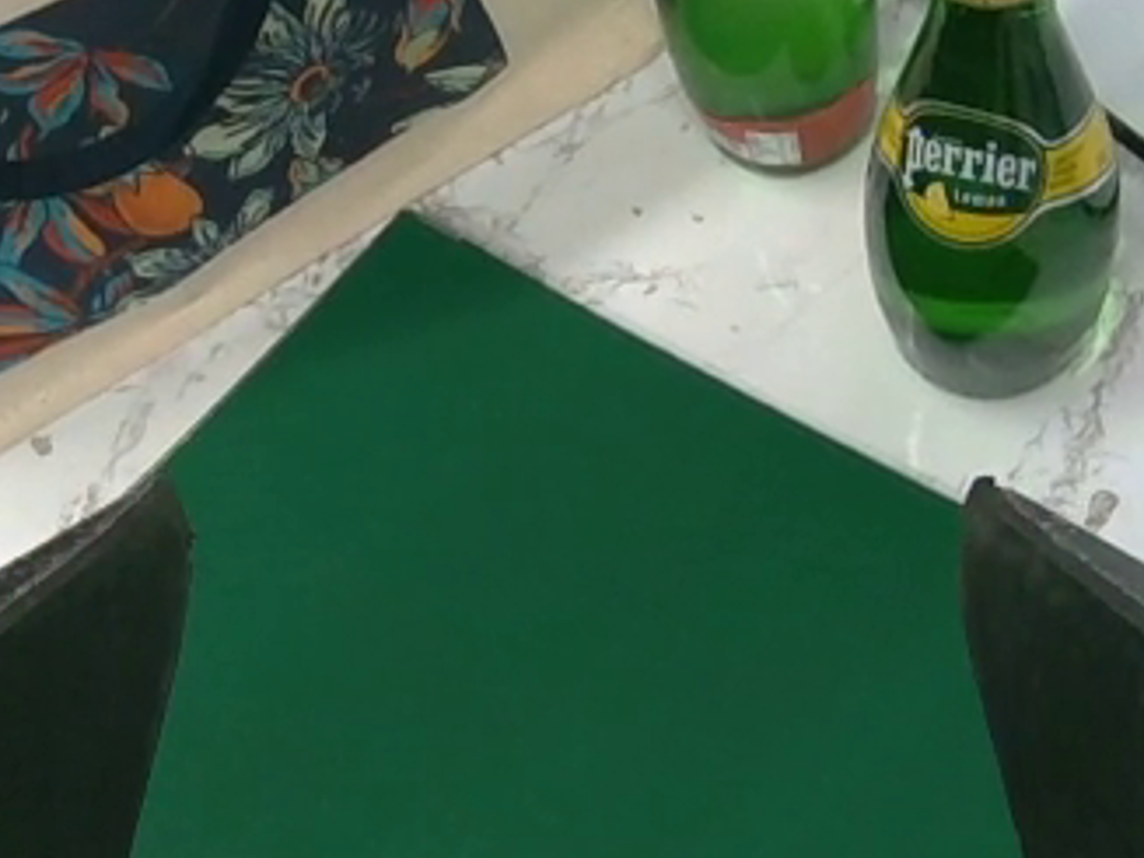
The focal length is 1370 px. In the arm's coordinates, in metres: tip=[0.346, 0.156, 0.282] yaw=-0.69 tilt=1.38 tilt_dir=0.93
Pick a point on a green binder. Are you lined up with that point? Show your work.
Green binder: at (526, 719)
Going straight down, the gripper lands at: (786, 849)
Gap right in the picture ≈ -0.069 m
Gap up in the picture ≈ 0.036 m
Picture right, in the arm's axes = (cos(yaw), sin(yaw)) = (cos(-0.69), sin(-0.69)) = (0.771, -0.637)
Picture up, in the arm's axes = (-sin(yaw), cos(yaw)) = (0.637, 0.771)
Move = gap right × picture right + gap up × picture up = -0.069 × (0.771, -0.637) + 0.036 × (0.637, 0.771) = (-0.030, 0.072) m
New position = tip + move = (0.346, 0.156) + (-0.030, 0.072) = (0.316, 0.228) m
Length of the move = √((-0.030)² + 0.072²) = 0.078 m
Lined up (within 0.02 m)? 0.078 ≥ 0.02, so no
